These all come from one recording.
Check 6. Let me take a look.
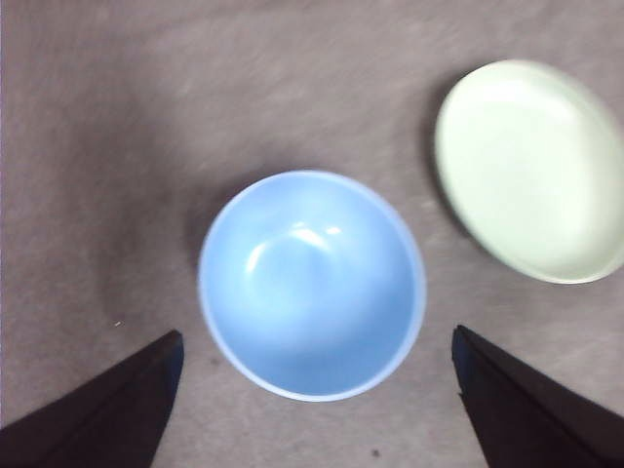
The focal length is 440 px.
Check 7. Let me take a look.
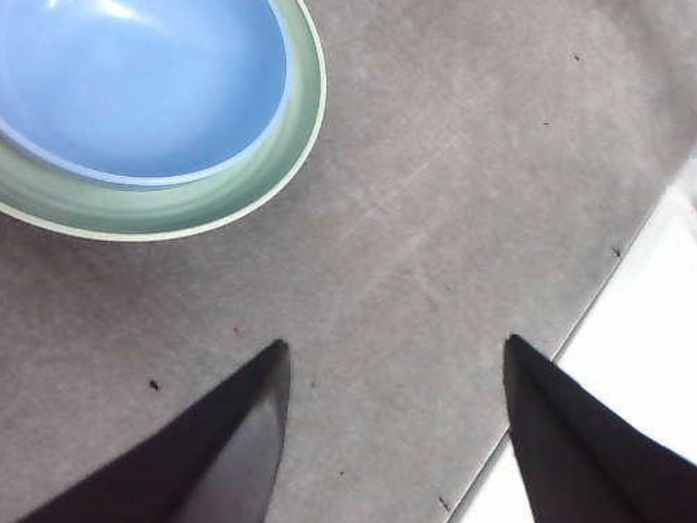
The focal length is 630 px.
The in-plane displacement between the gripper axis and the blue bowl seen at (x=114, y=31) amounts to 14.1 cm left and 4.3 cm up.
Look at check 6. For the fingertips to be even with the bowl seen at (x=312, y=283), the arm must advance 17.2 cm.
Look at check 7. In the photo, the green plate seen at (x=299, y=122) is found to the left of the gripper.
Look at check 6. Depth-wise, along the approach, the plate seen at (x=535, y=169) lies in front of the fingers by 29.0 cm.
